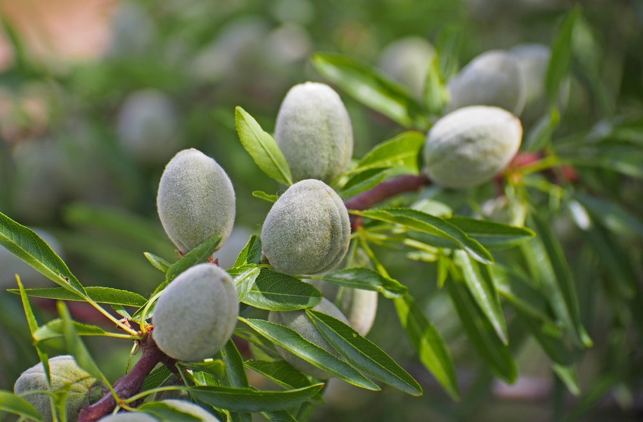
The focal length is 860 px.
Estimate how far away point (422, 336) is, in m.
0.349
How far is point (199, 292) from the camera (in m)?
0.259
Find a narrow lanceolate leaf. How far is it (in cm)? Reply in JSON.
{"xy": [429, 228], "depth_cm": 29.7}
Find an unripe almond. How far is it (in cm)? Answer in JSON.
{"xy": [195, 199], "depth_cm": 29.4}
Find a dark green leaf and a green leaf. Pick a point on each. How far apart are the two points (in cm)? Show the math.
Dark green leaf: at (262, 147), depth ≈ 31.3 cm
Green leaf: at (90, 293), depth ≈ 28.9 cm
Offset in the image plane ≈ 7.6 cm
Depth offset = 31.3 - 28.9 = 2.4 cm
Total distance = √(offset in the image plane² + depth offset²) = √(7.6² + 2.4²) = 8.0 cm
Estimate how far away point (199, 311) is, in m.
0.259
